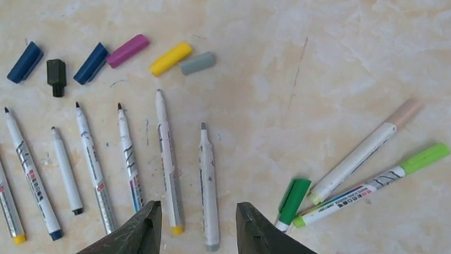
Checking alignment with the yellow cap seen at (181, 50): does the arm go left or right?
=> left
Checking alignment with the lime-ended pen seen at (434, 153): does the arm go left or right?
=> right
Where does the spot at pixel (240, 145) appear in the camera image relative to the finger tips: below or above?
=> above
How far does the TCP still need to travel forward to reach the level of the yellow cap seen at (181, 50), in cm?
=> 19 centimeters
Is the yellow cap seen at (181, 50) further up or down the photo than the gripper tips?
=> up
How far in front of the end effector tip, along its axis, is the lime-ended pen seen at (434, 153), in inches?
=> 4 inches
